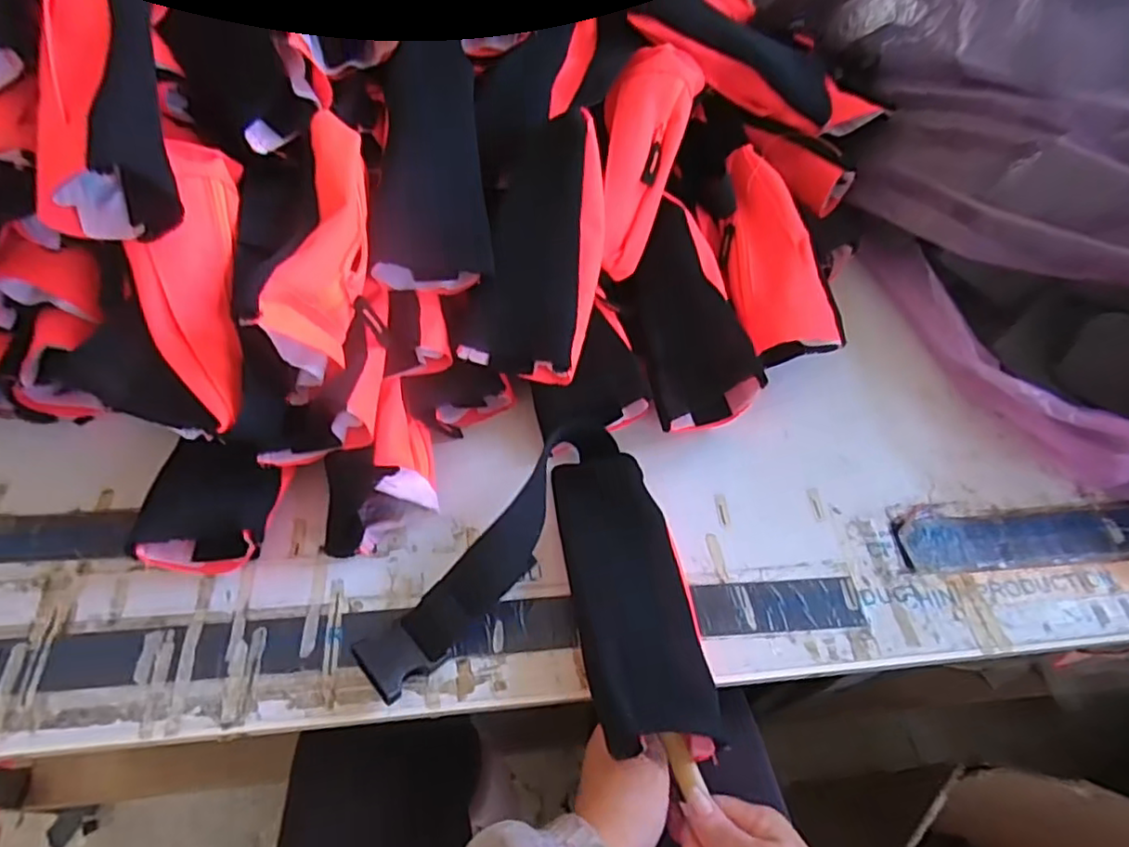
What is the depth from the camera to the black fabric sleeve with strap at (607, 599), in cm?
45.9
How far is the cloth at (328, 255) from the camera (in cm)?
45.8
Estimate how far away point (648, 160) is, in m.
0.554
